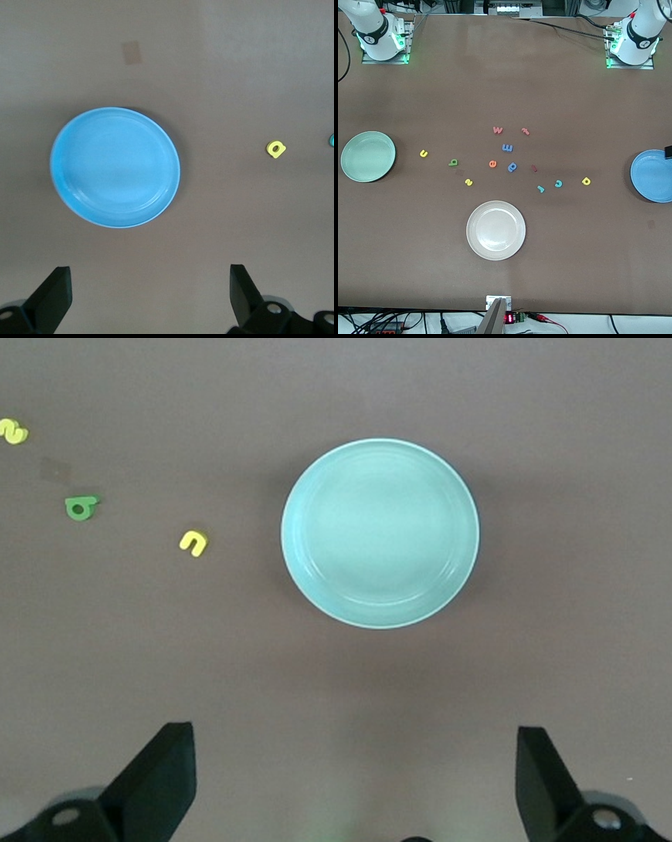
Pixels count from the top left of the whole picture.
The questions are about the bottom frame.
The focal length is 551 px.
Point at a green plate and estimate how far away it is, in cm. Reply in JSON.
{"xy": [380, 533], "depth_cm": 57.2}
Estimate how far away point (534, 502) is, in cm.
56.9
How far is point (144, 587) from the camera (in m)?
0.590
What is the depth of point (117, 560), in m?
0.581
